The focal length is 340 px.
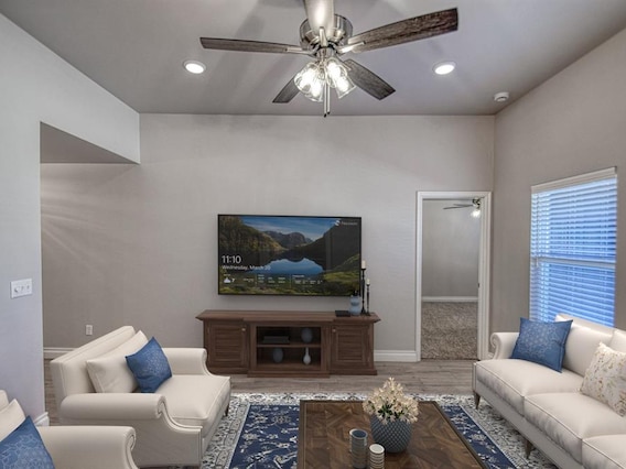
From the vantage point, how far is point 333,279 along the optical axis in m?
4.18

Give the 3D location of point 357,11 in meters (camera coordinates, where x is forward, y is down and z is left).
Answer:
(2.34, -1.53, -0.30)

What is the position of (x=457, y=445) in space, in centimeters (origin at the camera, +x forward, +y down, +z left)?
(192, 118, -80)

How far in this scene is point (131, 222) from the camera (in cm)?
420

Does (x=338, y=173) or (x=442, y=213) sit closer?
(x=338, y=173)

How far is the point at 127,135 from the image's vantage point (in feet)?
12.9

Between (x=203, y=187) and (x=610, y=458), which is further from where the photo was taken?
(x=203, y=187)

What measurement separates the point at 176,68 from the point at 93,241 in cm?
250

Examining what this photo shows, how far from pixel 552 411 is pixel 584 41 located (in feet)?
9.01

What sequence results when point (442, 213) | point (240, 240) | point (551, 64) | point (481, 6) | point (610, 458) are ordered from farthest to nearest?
point (442, 213) > point (240, 240) > point (551, 64) > point (481, 6) > point (610, 458)

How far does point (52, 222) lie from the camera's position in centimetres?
420

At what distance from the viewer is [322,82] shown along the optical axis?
1955 mm

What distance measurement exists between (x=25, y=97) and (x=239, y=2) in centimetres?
177

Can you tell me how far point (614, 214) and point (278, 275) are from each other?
319 centimetres

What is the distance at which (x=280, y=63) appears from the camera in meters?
2.99

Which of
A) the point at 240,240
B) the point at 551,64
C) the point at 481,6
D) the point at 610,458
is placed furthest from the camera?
the point at 240,240

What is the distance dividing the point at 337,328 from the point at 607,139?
2.94 m

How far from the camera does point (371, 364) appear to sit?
153 inches

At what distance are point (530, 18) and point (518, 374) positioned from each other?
8.51 feet

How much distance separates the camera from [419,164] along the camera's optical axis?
170 inches

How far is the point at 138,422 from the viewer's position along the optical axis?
1.99 metres

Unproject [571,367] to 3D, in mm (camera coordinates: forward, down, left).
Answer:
(2721, 1035, -2007)

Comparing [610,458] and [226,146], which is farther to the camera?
[226,146]
